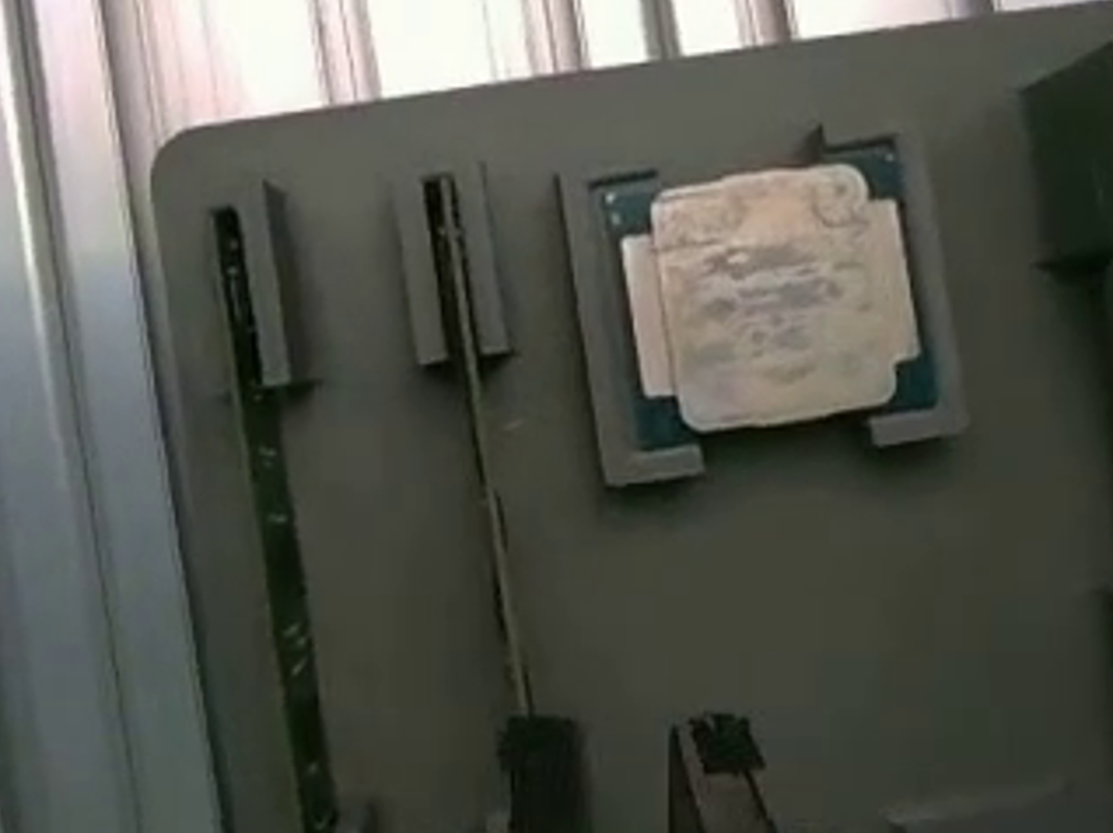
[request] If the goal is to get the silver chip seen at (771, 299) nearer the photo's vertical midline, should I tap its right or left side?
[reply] right
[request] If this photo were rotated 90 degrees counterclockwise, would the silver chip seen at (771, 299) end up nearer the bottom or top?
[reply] top
